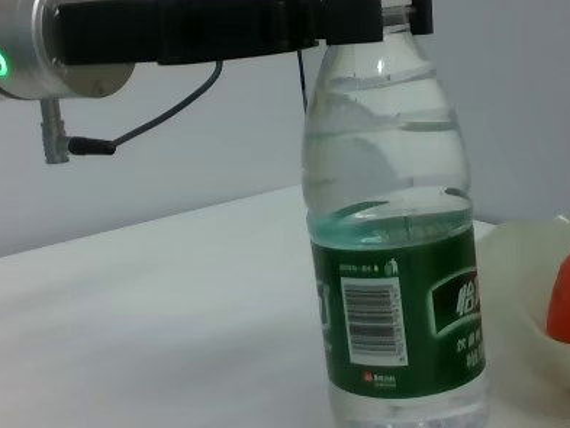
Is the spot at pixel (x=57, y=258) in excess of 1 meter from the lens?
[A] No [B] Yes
[A]
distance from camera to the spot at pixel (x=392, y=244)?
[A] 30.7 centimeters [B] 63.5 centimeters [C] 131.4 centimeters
[A]
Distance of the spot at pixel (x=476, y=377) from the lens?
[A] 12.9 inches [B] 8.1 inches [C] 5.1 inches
[A]
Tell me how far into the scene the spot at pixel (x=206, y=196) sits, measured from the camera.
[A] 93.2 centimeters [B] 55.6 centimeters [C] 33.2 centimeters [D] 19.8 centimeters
[A]
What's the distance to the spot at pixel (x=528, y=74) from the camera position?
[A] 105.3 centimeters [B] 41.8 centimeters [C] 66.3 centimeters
[C]
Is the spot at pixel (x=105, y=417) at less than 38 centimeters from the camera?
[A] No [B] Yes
[A]
